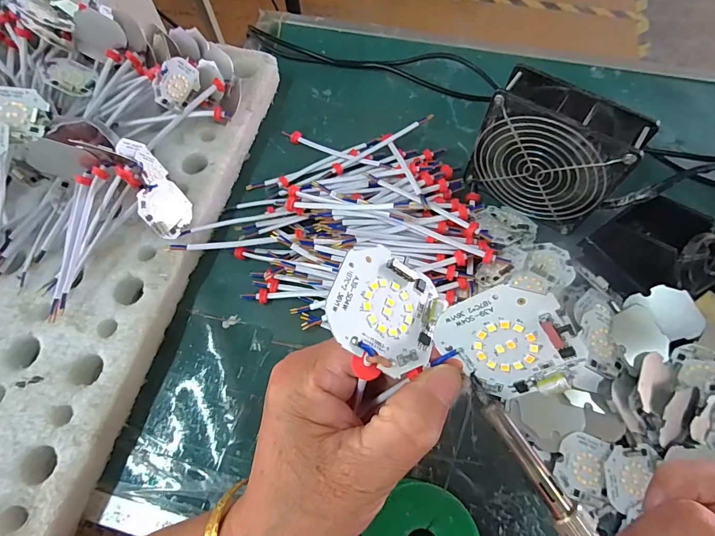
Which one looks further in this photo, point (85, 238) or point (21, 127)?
point (85, 238)

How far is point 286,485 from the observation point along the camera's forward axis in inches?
5.84

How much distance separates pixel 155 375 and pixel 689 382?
0.435 meters

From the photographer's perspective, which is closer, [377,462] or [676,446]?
[377,462]

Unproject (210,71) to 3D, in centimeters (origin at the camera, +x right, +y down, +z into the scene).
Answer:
(-15.3, -20.4, 40.8)

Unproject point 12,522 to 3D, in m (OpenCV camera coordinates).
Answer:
(-0.241, 0.178, 0.274)

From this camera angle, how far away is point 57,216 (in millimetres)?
350

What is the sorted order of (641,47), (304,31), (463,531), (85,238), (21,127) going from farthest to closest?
(641,47) > (304,31) > (85,238) > (21,127) > (463,531)

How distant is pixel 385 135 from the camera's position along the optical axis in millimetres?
430

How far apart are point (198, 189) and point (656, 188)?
41.0cm

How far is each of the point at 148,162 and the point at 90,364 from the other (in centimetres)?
17.9

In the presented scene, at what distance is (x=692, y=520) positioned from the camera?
5.62 inches

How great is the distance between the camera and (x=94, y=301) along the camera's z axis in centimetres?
33.4

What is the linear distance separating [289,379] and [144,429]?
0.242 m

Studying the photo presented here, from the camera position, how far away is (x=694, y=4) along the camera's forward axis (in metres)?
1.586

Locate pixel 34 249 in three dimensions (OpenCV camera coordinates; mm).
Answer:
(-289, -17, 350)

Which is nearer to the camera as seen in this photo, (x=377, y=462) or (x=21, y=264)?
(x=377, y=462)

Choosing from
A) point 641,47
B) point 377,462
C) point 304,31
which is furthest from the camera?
point 641,47

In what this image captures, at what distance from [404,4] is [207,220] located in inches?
64.18

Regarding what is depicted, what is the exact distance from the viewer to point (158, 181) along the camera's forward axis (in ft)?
1.146

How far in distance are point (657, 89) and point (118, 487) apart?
67.7 cm

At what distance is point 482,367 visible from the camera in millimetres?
156

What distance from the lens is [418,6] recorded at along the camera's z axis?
159.3 cm
